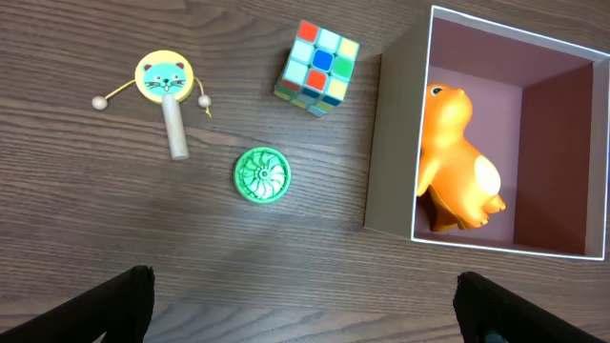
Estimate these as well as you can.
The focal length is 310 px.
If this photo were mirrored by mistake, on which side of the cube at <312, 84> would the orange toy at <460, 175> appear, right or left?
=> Left.
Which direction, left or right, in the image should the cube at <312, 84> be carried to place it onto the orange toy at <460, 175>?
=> Right.
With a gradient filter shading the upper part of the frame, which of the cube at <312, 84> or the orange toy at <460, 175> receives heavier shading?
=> The cube.
